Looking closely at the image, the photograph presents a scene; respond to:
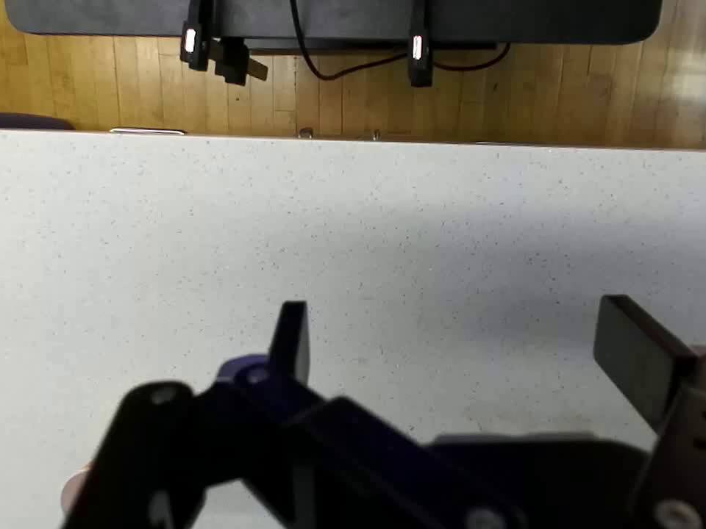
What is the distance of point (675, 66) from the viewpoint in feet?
4.103

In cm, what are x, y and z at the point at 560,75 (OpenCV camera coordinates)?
(49.0, -44.7, 127.7)

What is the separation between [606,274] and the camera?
20.37 inches

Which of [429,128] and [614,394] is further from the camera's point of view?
[429,128]

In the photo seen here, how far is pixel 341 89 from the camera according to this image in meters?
1.329

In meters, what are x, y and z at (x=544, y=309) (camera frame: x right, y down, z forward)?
(0.189, 0.045, 0.533)

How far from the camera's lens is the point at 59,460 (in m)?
0.630

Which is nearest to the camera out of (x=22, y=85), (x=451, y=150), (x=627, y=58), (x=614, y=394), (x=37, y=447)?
(x=451, y=150)

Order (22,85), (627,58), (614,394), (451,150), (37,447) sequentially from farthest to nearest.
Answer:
1. (22,85)
2. (627,58)
3. (37,447)
4. (614,394)
5. (451,150)

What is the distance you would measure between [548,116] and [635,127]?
204 mm

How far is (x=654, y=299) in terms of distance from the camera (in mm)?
521

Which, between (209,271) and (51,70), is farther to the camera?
(51,70)

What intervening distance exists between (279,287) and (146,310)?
0.477 feet

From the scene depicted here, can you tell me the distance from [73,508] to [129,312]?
0.525 meters

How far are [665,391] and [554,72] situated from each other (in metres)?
1.310

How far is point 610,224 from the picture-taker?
50.4 centimetres

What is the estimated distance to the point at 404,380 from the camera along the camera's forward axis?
56.9cm

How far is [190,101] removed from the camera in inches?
53.94

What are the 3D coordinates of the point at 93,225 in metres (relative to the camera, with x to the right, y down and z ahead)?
(-0.261, -0.040, 0.542)

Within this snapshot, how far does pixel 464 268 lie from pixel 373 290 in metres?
0.092

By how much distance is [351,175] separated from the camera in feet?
1.666

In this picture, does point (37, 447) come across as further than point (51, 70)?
No

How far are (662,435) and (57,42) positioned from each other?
1.603 meters
